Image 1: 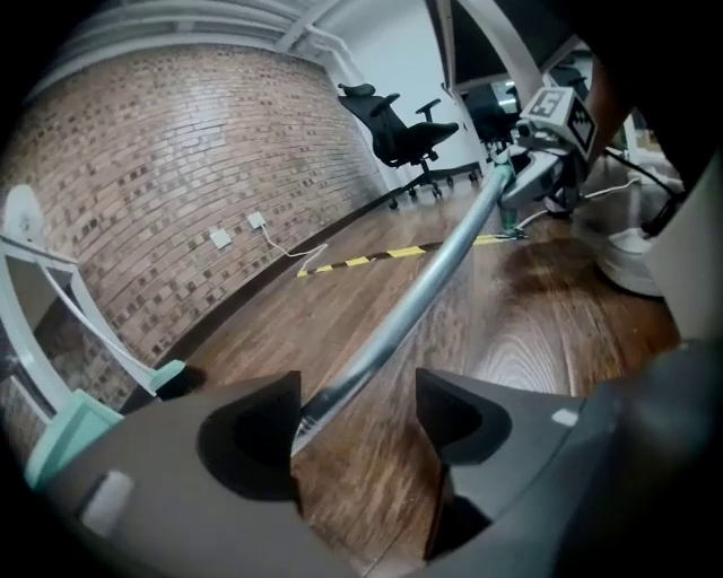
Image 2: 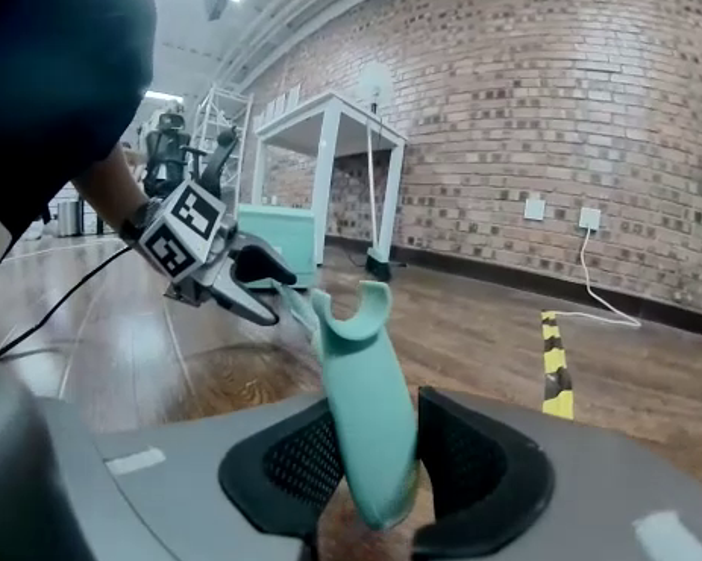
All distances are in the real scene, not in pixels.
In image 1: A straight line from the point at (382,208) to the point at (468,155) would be 133 centimeters long.
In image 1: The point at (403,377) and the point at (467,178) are 161 centimeters apart.
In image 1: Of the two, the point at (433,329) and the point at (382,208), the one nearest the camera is the point at (433,329).
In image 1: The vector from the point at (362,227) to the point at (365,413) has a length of 108 centimeters.
